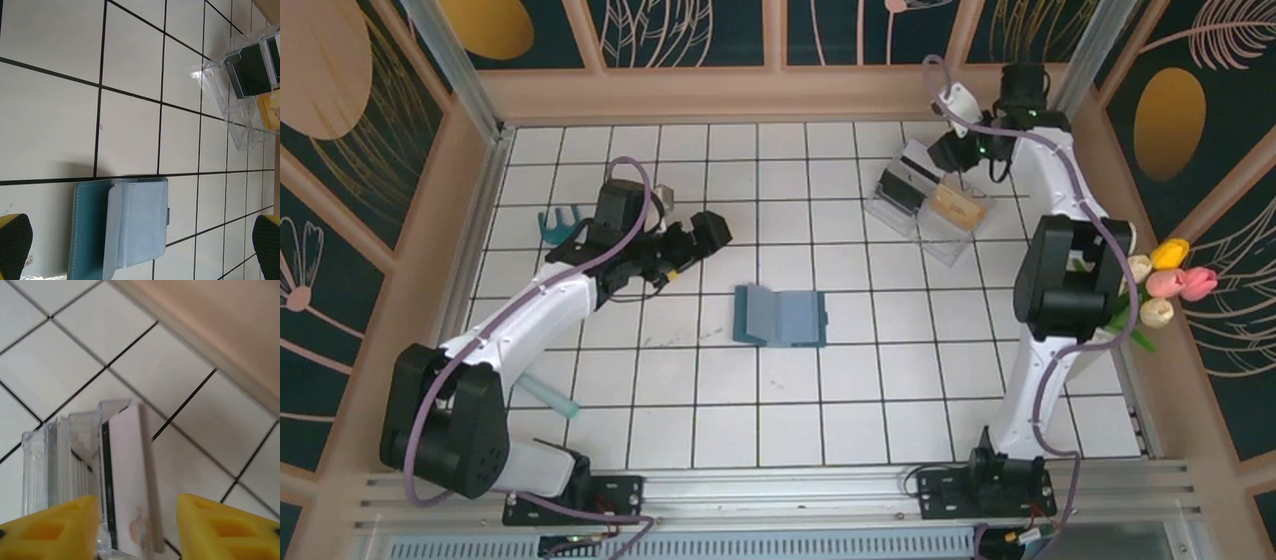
How far would I have to move to get from the grey card at pixel (130,467) to the spot at pixel (195,546) in a straight line?
A) 73 millimeters B) 35 millimeters
=> A) 73 millimeters
How far does the grey card at pixel (130,467) lie from the point of view of this shot?
A) 82 millimeters B) 139 millimeters
=> B) 139 millimeters
What's the distance to the spot at pixel (253,482) from the camera position?
A) 124 millimeters B) 262 millimeters C) 59 millimeters D) 552 millimeters
=> B) 262 millimeters
Give the 3D distance separating the spot at pixel (253,482) and the spot at pixel (95,342).
A) 755 millimeters B) 251 millimeters C) 1309 millimeters D) 436 millimeters
=> B) 251 millimeters
